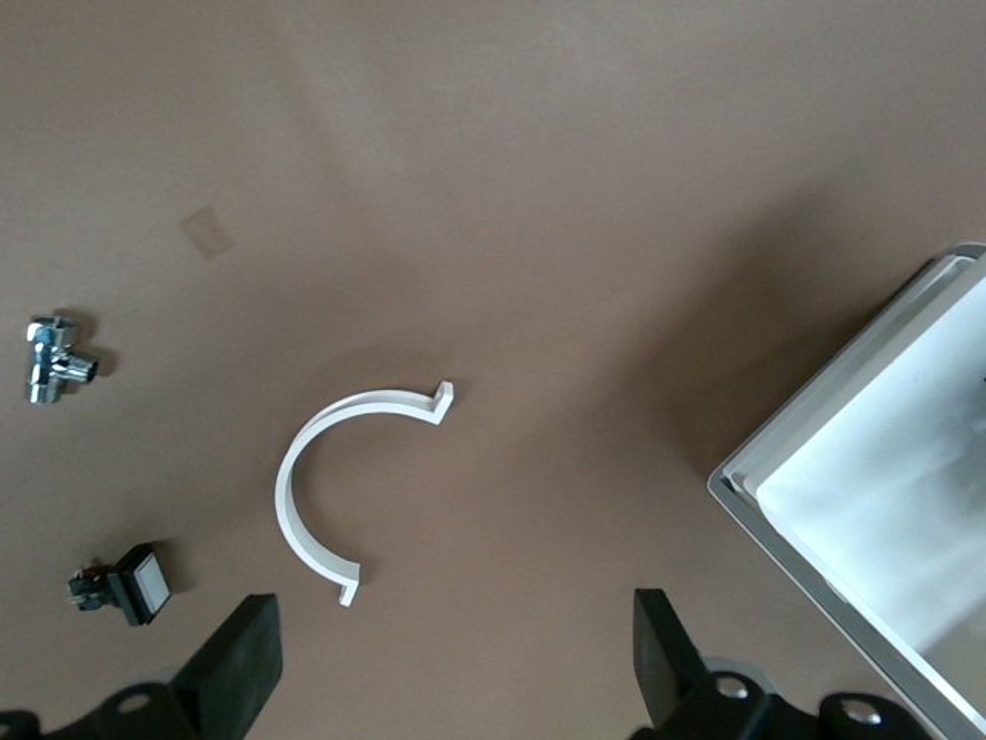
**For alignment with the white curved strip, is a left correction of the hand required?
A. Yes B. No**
A

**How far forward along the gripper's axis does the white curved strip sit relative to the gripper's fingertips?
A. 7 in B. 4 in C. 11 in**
C

